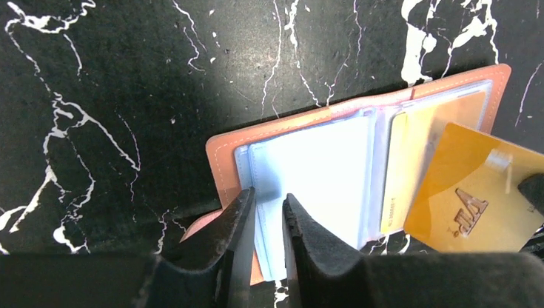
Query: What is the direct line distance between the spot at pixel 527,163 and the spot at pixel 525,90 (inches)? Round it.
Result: 3
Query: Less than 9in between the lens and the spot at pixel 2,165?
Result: Yes
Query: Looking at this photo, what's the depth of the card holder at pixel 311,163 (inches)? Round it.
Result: 6
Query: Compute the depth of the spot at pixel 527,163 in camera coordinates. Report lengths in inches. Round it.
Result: 5
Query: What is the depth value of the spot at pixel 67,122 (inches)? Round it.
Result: 5
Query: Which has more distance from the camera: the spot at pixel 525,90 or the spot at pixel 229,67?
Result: spot at pixel 525,90
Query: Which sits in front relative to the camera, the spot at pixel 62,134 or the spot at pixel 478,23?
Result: spot at pixel 62,134
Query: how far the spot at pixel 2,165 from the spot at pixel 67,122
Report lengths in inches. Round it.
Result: 1
